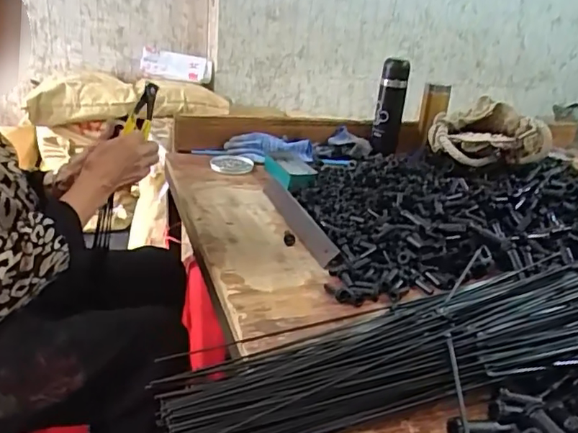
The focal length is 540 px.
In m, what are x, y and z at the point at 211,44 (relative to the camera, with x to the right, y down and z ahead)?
(-0.367, -0.822, 2.602)

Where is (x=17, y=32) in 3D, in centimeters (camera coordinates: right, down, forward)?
(-34.5, -23.5, 70.0)

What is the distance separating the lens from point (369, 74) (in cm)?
285.8

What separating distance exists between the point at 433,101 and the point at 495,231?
0.545m

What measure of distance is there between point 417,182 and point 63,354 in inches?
25.95

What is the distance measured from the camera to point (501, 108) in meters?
1.132

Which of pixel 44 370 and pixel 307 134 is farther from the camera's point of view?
pixel 307 134

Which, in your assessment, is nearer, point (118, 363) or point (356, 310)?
point (356, 310)

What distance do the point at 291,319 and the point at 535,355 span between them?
27.1cm

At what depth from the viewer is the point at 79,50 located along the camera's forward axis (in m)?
2.485

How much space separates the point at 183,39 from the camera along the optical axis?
2.615 metres

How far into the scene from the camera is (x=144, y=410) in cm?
79.5

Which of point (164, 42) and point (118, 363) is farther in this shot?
point (164, 42)

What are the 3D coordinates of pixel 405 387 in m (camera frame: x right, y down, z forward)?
(0.111, 0.163, 0.514)

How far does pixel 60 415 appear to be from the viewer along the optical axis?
30.53 inches

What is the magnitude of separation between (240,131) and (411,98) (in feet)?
5.846

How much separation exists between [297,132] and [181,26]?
1534 mm

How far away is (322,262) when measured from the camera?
781 millimetres

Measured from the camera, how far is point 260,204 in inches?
38.39

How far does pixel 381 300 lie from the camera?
0.706 m

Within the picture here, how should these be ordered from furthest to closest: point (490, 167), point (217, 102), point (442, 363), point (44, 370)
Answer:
point (217, 102)
point (490, 167)
point (44, 370)
point (442, 363)

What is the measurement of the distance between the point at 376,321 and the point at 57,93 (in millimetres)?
1812

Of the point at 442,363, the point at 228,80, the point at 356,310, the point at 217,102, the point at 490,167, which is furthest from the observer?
the point at 228,80
